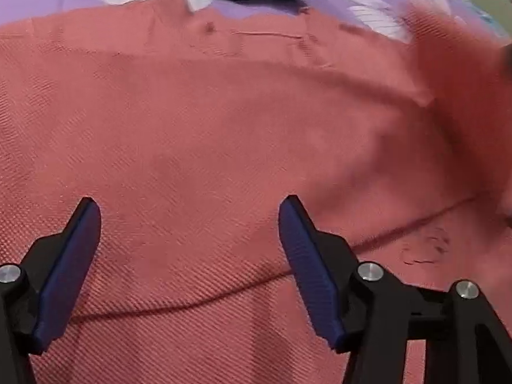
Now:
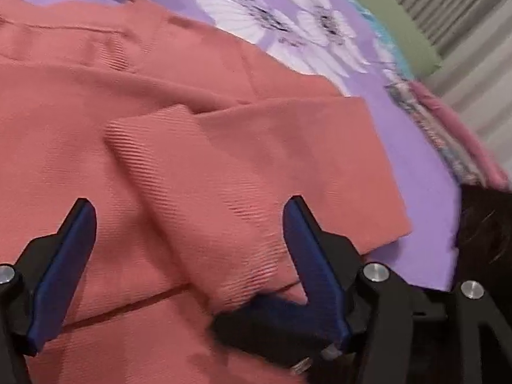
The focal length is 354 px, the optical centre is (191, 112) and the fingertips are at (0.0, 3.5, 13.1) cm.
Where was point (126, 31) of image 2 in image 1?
[310, 36]
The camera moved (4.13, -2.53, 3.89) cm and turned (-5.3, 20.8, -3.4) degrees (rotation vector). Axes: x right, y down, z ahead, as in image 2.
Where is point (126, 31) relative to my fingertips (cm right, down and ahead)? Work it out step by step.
Same point in image 1: (310, 36)
Lens distortion: too large to triangulate
Depth by eye ≈ 21.5 cm
Right of the camera ≈ -4.0 cm
Down from the camera ≈ -5.1 cm
Offset = (right, down, depth) - fingertips = (-4.0, -5.1, 21.5) - (0.0, 3.5, 13.1) = (-4.0, -8.6, 8.4) cm
Would closing now pinch that exact spot? no
